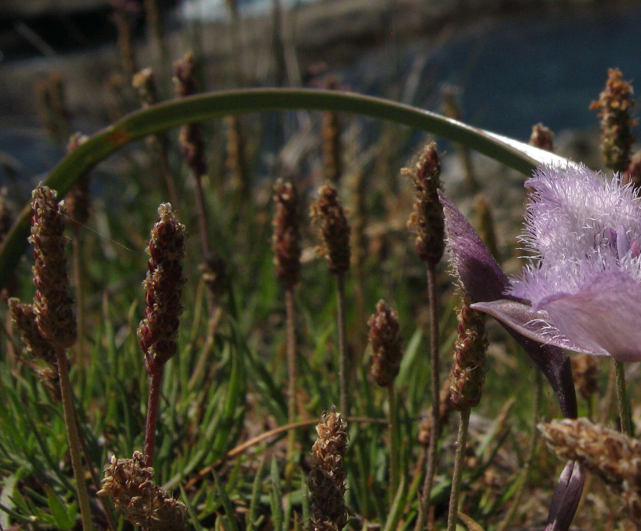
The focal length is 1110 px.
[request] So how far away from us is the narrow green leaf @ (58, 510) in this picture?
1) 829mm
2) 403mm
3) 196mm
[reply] 3) 196mm
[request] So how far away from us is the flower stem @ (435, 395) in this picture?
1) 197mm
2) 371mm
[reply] 1) 197mm
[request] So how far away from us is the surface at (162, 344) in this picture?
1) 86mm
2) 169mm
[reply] 2) 169mm
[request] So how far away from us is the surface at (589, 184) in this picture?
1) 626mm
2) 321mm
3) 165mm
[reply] 3) 165mm
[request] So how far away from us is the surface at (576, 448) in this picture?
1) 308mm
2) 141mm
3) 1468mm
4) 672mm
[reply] 2) 141mm
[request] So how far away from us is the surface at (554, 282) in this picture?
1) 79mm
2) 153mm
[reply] 2) 153mm
